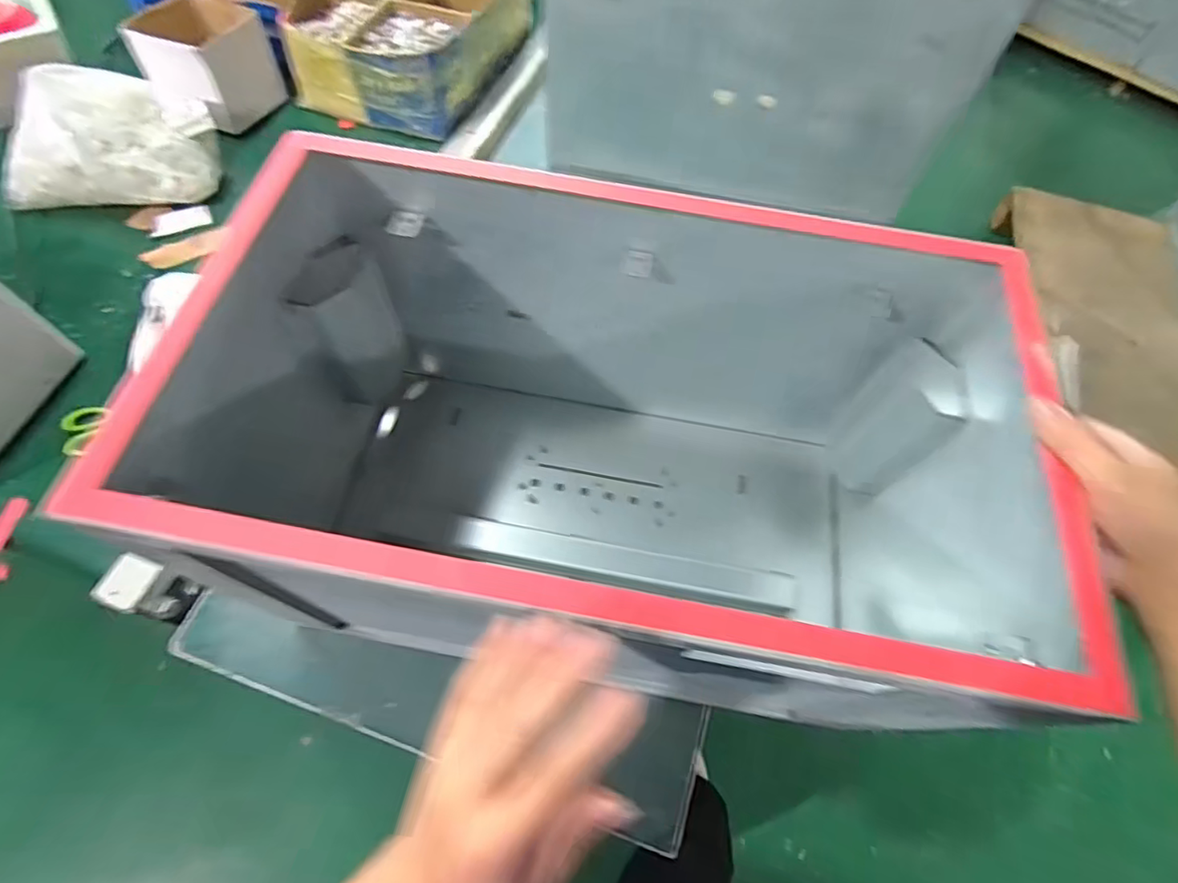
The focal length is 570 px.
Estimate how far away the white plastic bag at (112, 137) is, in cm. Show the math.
Edges: (4, 157), (220, 149)
Real size ≈ 28.1 cm
Size in pixels = √((220 − 4)² + (157 − 149)²) = 216 px
Distance = focal length × real size ÷ size in pixels = 570 × 28.1 ÷ 216 = 74.2 cm
